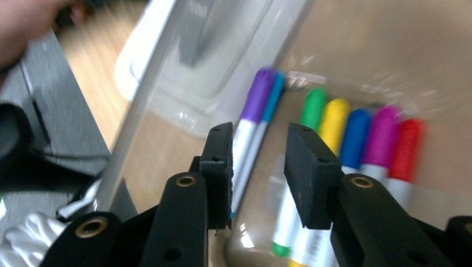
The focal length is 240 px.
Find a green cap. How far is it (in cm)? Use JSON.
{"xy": [315, 98], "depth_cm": 19.6}
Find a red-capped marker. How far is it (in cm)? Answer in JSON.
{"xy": [412, 126], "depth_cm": 17.4}
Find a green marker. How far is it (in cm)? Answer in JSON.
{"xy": [288, 224], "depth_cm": 18.2}
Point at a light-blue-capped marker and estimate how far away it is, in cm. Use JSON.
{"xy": [279, 77], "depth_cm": 21.3}
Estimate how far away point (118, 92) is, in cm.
28.5
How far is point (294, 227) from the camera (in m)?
0.182
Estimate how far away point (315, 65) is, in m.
0.222
